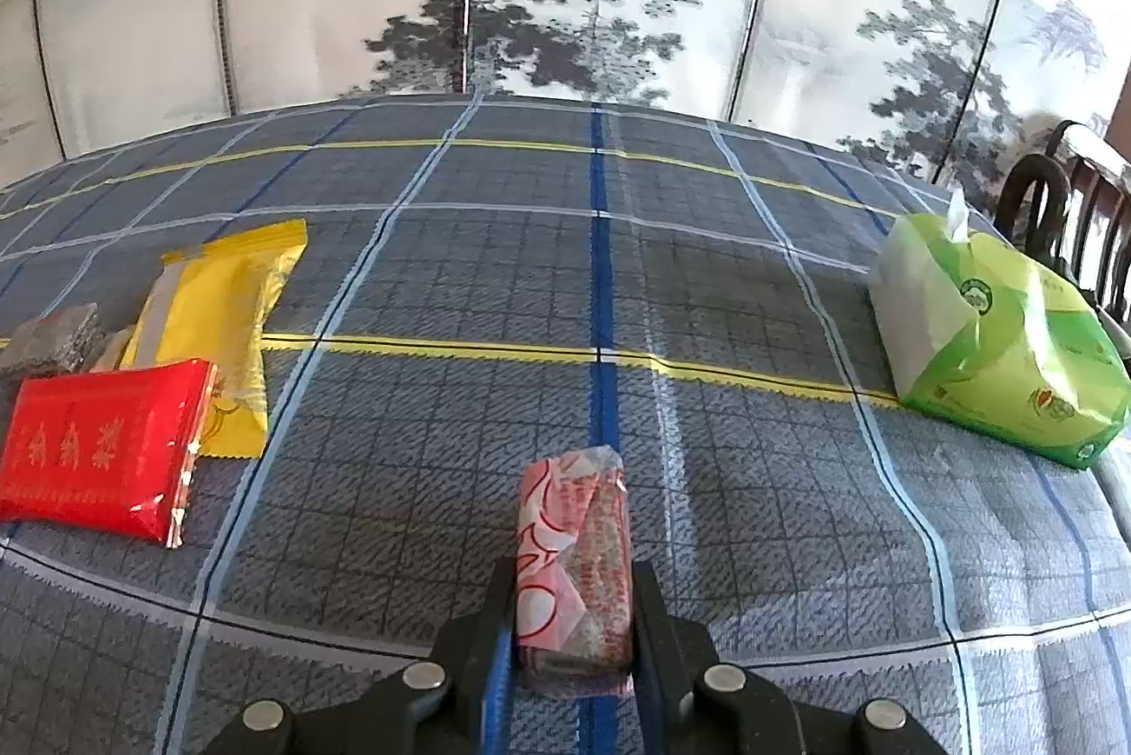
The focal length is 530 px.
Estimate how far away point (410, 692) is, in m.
0.073
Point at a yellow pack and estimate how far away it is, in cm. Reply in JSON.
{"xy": [213, 296], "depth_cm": 15.8}
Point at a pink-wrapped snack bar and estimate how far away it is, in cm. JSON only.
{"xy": [574, 513], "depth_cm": 11.0}
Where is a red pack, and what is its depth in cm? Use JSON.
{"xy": [115, 433], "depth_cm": 12.1}
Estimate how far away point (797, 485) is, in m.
0.156
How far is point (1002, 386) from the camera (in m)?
0.158
